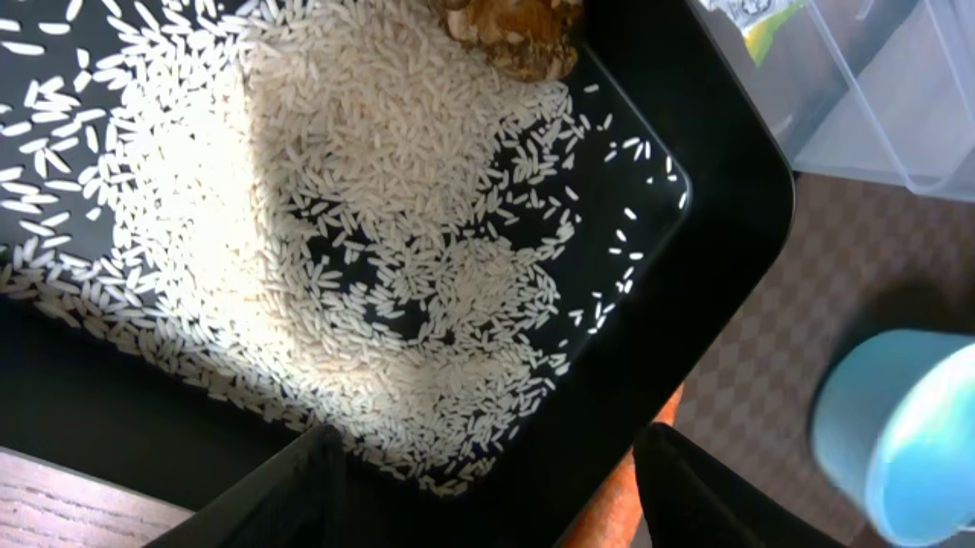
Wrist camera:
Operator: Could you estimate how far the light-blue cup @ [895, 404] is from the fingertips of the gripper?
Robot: about 25.6 centimetres
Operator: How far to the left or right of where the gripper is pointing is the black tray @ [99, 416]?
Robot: left by 9.6 centimetres
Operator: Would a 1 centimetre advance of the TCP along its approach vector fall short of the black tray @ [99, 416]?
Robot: yes
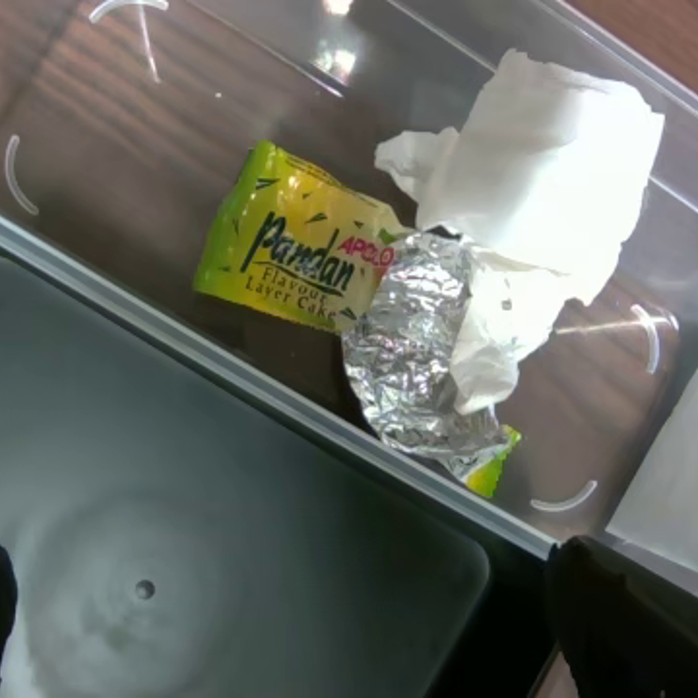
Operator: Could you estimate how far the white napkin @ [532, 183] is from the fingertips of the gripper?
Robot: about 15.7 centimetres
